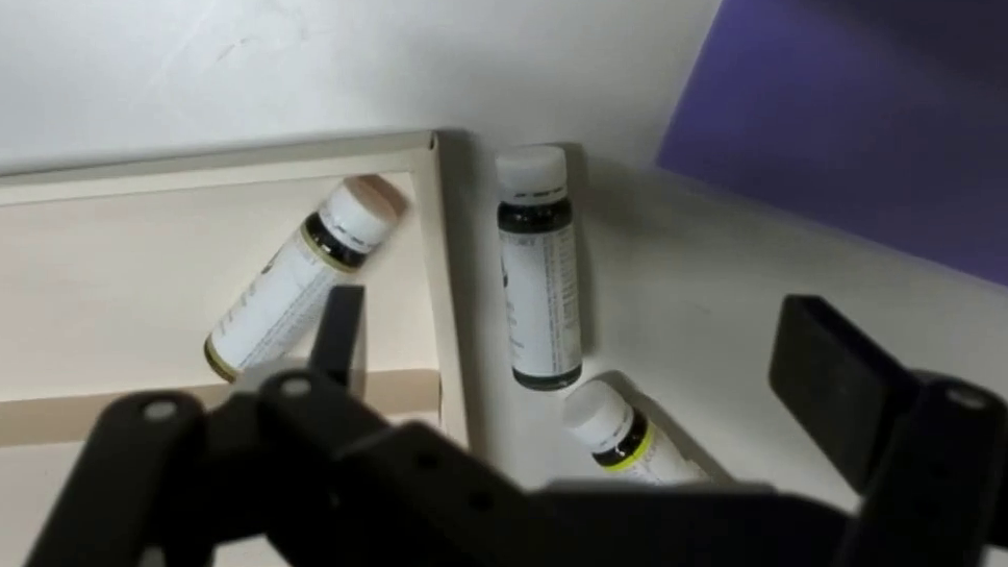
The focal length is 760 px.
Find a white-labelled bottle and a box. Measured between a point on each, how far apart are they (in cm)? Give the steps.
White-labelled bottle: at (282, 299), depth ≈ 24.3 cm
Box: at (445, 289), depth ≈ 24.1 cm
Offset in the image plane ≈ 5.2 cm
Depth offset = 24.3 − 24.1 = 0.2 cm
Straight-line distance = √(offset in the image plane² + depth offset²) = √(5.2² + 0.2²) = 5.2 cm
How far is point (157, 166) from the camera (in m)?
0.246
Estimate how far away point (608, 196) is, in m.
0.253
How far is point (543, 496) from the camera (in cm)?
9.4
